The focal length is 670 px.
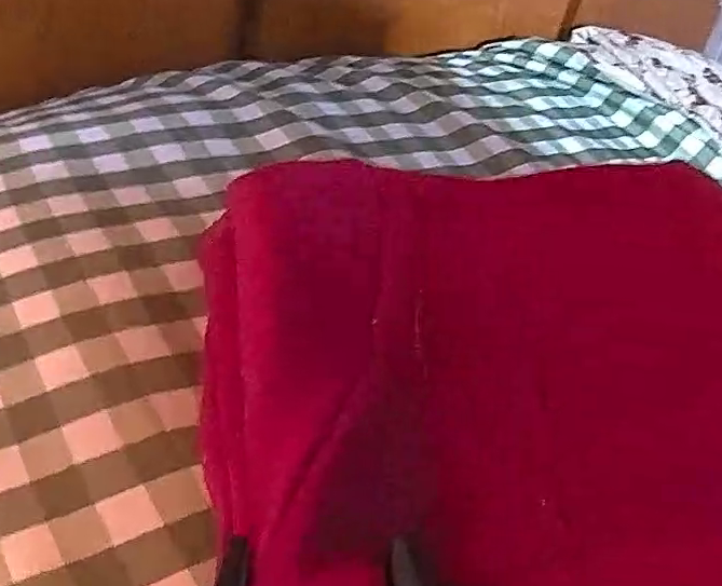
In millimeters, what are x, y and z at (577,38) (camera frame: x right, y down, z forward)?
(239, -286, 672)

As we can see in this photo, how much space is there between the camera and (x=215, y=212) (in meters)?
0.278

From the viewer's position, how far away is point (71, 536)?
15.4 cm

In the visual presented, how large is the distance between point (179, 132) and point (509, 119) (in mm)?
237

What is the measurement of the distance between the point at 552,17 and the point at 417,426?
0.636 meters

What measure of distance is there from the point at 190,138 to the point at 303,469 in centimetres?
23.3

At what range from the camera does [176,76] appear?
1.281ft

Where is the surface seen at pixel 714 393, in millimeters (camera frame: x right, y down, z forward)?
(102, 25, 171)

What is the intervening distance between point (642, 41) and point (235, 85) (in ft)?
1.649

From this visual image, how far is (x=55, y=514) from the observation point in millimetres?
157

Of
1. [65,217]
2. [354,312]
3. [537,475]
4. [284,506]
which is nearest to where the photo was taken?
[284,506]

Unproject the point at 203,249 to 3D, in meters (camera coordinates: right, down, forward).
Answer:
(-0.059, -0.017, 0.249)

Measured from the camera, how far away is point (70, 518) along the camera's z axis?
0.518 ft

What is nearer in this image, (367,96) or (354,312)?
(354,312)

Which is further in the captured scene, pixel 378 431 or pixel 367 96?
pixel 367 96

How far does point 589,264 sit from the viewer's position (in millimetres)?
212

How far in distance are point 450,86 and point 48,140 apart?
11.00 inches

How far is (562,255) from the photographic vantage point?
0.706 feet

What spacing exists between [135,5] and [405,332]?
0.352 metres

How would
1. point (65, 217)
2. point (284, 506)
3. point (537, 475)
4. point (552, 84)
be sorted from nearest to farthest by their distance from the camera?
point (284, 506) → point (537, 475) → point (65, 217) → point (552, 84)

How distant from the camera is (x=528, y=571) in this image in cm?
12.5

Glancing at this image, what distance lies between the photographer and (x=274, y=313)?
0.170 meters

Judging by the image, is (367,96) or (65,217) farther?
(367,96)
